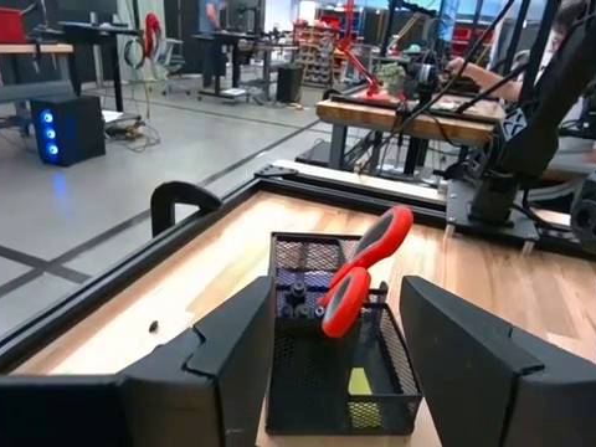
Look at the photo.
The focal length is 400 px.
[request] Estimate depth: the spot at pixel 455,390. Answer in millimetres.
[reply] The camera is 75mm from the spot at pixel 455,390.
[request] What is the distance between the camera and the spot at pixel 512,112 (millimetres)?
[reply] The depth is 513mm.
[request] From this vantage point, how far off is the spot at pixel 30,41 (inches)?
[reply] Close to 117.5in.
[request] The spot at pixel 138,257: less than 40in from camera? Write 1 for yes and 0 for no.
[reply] 1
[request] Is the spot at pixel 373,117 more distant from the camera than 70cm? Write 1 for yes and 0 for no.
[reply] 1
